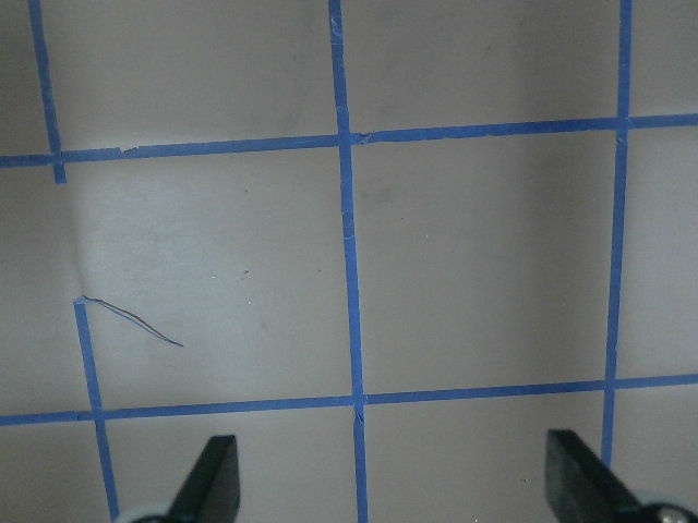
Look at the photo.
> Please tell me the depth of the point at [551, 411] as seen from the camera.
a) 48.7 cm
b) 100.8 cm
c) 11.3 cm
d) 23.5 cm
a) 48.7 cm
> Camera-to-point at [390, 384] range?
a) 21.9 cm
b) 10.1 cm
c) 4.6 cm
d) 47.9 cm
d) 47.9 cm
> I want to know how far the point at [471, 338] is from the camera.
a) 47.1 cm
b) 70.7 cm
a) 47.1 cm
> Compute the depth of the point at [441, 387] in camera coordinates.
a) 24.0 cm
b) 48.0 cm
b) 48.0 cm
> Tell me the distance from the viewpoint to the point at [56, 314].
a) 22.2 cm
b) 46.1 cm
b) 46.1 cm
